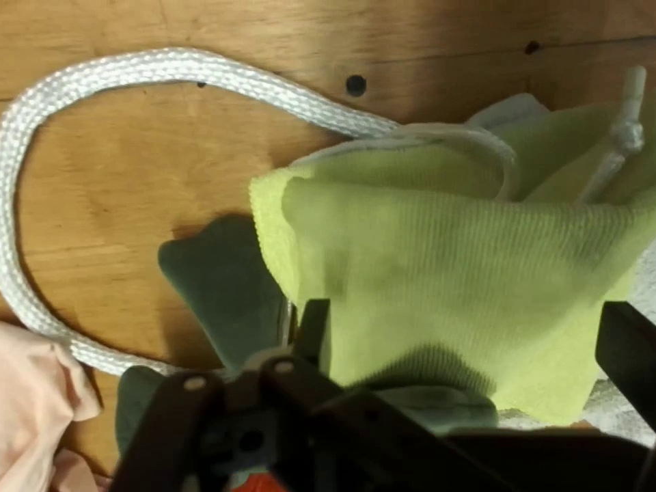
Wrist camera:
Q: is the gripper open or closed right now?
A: it's open
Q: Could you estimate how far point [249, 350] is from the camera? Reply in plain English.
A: Roughly 9.7 inches from the viewpoint.
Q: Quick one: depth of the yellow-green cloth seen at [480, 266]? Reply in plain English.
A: Somewhere near 6.2 inches.
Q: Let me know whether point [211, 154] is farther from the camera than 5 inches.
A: yes
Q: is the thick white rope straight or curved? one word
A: curved
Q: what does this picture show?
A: a robot gripper over a yellow-green ribbed fabric item on a wooden surface, with a thick white braided rope, a dark green object and some pink fabric nearby.
